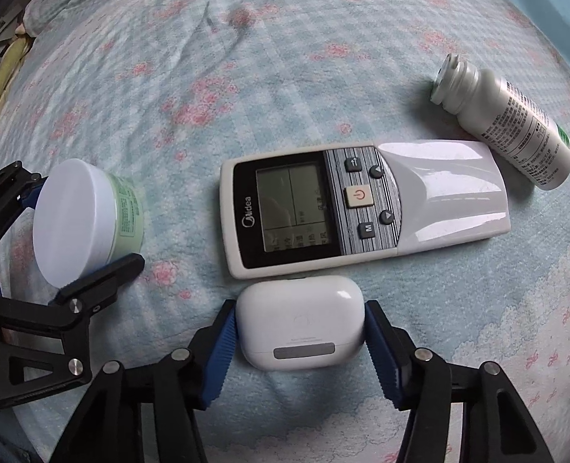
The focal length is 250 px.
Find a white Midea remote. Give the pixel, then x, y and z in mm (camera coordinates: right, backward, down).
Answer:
(360,205), at (32, -103, -11)

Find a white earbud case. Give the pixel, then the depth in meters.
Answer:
[299,322], 0.099 meters

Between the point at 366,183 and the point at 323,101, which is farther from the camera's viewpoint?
the point at 323,101

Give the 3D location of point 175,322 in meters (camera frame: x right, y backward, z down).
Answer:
(-0.060, -0.119, 0.048)

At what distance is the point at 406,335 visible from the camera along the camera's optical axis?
83mm

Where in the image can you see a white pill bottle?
(506,119)

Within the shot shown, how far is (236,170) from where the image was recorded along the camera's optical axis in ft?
0.37

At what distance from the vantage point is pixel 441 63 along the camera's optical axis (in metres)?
0.13

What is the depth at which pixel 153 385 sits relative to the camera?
6.2 cm

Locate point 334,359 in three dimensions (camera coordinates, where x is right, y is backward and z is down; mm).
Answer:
(22, -98, 56)

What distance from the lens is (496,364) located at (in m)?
0.06

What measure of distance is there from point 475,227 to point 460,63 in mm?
98

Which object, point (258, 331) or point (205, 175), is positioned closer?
point (258, 331)

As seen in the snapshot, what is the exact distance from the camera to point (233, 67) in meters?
0.14

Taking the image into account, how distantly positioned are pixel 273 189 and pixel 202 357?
0.244 feet

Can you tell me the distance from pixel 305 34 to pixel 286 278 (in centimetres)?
16.6

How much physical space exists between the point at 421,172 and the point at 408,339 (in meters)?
0.08

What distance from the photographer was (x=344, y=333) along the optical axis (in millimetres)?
97

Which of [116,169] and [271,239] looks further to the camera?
[116,169]

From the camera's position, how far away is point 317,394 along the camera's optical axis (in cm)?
10.9
